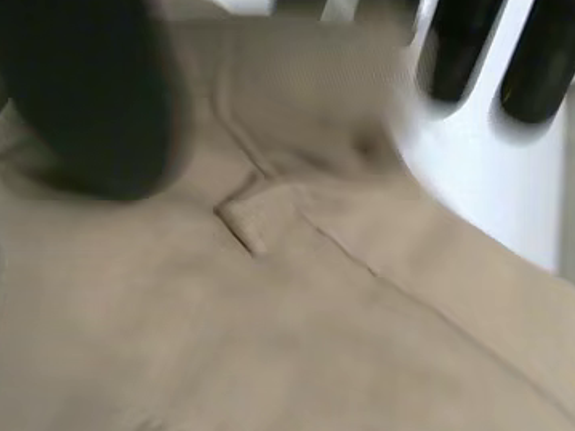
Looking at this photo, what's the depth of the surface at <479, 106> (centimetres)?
~62.4 cm.
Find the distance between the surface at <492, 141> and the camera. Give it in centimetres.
~62.9 cm.
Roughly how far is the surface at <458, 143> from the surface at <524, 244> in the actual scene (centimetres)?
~15.9 cm.
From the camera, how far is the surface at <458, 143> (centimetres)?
~58.0 cm.
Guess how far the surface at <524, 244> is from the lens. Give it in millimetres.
~665 mm.
